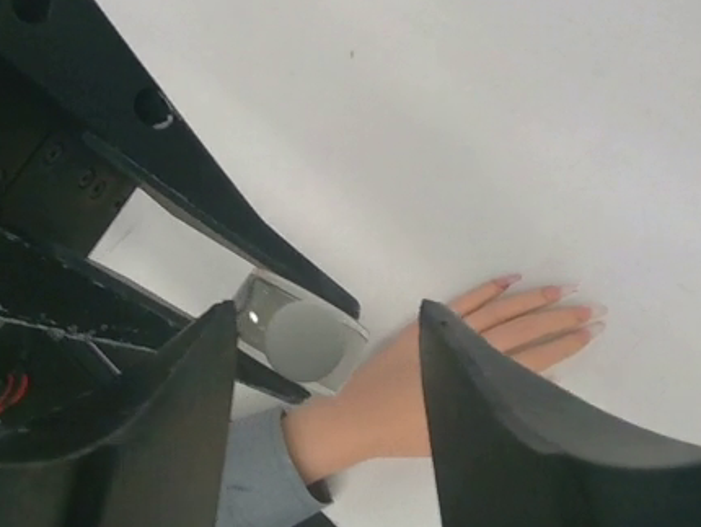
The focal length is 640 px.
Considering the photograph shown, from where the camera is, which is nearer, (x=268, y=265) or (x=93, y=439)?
(x=93, y=439)

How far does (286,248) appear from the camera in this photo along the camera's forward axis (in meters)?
0.161

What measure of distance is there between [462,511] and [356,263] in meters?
0.365

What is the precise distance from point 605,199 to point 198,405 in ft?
1.332

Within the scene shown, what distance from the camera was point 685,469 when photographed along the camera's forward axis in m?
0.044

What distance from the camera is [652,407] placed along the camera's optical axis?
0.411m

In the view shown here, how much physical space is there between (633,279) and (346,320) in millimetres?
330

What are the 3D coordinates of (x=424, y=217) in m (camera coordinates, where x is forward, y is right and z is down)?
(0.465, 0.054, -0.034)

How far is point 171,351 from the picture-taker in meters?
0.108

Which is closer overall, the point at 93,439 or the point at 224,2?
the point at 93,439

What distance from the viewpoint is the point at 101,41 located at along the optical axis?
121mm

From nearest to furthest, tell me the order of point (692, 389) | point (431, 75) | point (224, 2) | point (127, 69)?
point (127, 69), point (692, 389), point (431, 75), point (224, 2)

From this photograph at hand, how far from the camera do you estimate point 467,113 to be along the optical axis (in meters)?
0.478

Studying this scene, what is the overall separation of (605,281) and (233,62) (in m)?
0.336

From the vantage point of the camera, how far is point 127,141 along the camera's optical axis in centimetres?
13.3

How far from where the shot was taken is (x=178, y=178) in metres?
0.142

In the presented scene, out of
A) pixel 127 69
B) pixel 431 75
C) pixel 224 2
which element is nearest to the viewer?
pixel 127 69

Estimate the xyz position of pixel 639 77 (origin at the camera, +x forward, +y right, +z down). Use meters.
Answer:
(0.463, 0.211, -0.136)

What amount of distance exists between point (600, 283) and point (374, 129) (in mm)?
198

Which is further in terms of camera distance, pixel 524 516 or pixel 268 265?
pixel 268 265

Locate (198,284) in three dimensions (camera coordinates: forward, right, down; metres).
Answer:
(0.480, -0.116, 0.016)

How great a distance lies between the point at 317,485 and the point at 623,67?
36.8 cm

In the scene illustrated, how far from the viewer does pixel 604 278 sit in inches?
17.11
